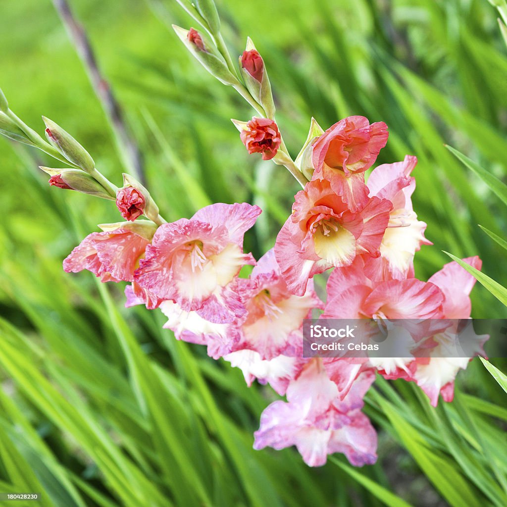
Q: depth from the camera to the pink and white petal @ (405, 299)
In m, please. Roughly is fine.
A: The depth of the pink and white petal @ (405, 299) is 0.54 m.
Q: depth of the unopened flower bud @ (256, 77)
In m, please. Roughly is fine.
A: The depth of the unopened flower bud @ (256, 77) is 0.53 m.
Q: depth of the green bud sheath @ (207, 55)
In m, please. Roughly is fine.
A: The depth of the green bud sheath @ (207, 55) is 0.52 m.
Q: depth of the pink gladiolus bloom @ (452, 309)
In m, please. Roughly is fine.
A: The depth of the pink gladiolus bloom @ (452, 309) is 0.58 m.
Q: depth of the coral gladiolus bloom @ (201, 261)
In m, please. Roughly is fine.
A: The depth of the coral gladiolus bloom @ (201, 261) is 0.54 m.
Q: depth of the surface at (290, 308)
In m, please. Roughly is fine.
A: The depth of the surface at (290, 308) is 0.58 m.
